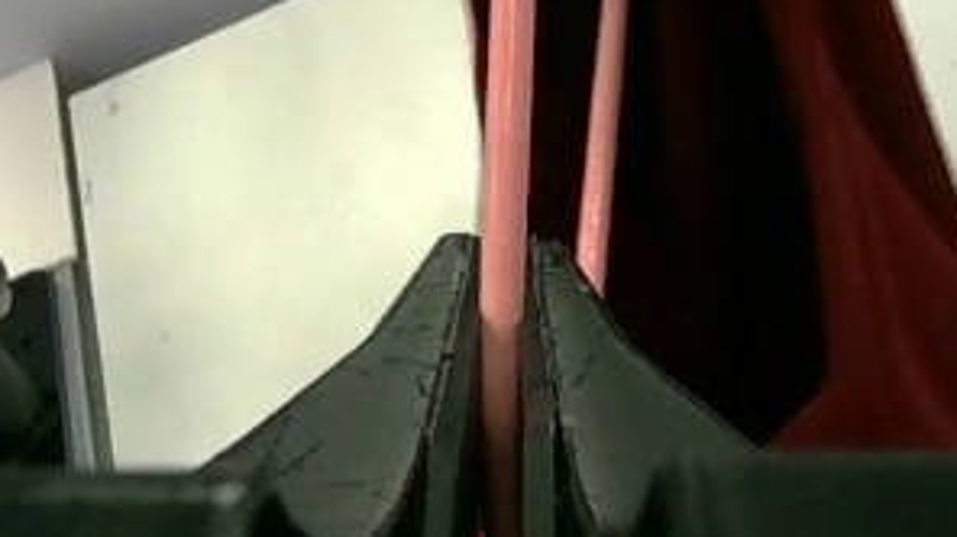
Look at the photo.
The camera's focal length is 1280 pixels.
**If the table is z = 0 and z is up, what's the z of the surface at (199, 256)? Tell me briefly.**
It's 0.0 centimeters up.

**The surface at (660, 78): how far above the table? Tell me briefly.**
Its height is 34.2 centimeters.

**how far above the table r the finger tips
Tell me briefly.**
The tips are 35.5 centimeters up.

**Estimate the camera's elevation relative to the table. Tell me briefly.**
It's 46.9 centimeters up.

